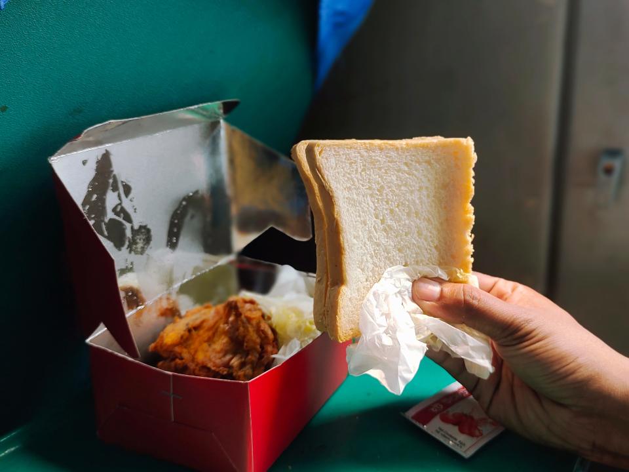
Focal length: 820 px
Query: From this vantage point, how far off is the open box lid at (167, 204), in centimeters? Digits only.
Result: 58.3
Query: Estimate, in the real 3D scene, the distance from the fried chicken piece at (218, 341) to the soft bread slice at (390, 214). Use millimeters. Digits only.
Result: 143
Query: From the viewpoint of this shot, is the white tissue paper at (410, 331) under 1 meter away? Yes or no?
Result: yes
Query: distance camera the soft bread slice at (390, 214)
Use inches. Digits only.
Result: 21.4
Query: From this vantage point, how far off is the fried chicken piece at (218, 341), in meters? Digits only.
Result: 0.548
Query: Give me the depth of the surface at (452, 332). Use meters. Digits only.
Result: 0.525
